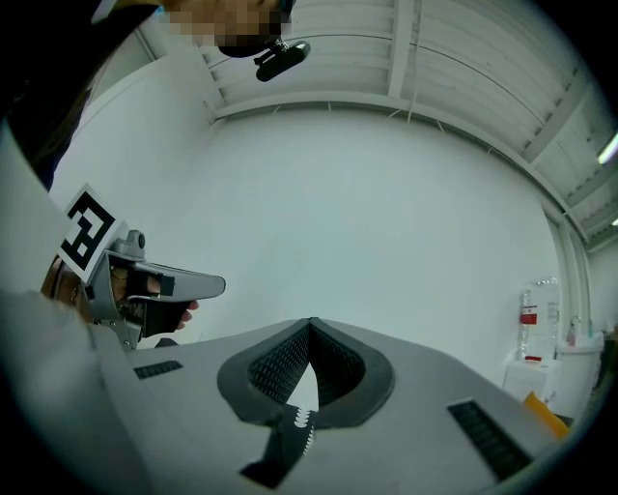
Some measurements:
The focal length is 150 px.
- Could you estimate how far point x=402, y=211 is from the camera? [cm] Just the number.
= 65.1
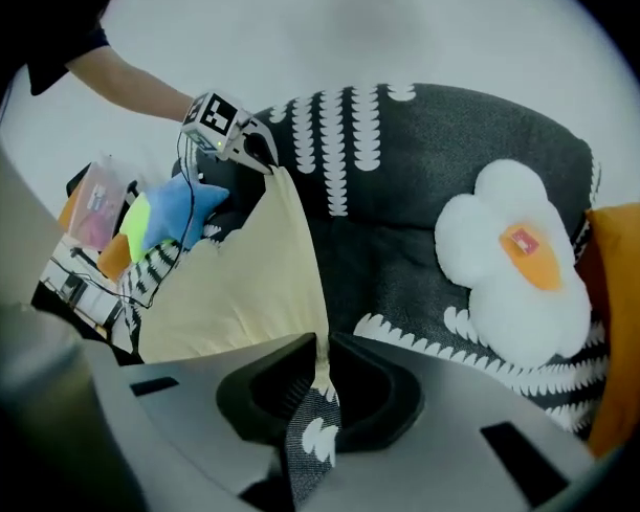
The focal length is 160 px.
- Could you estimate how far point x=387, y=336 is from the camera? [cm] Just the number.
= 17.4
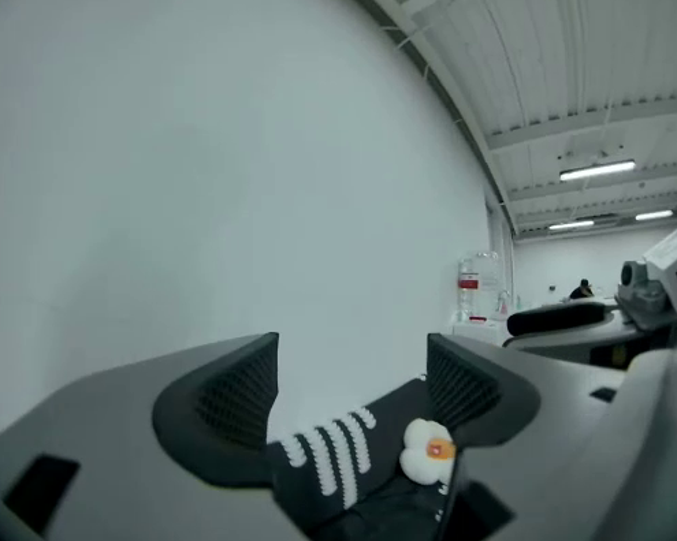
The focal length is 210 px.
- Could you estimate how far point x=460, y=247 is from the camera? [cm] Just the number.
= 139.0
